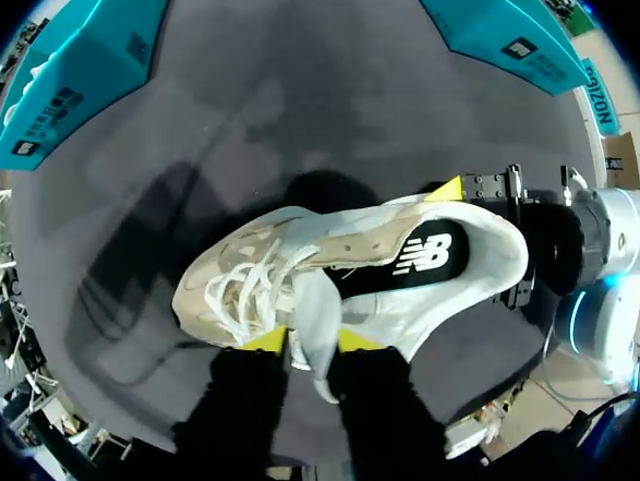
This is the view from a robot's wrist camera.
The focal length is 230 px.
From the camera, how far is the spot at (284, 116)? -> 20.0 cm
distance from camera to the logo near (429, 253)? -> 18.7 cm
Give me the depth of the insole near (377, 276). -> 19.2 cm
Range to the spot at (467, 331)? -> 25.2 cm
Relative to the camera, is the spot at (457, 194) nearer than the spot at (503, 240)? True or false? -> false
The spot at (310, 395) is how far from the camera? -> 24.2 cm
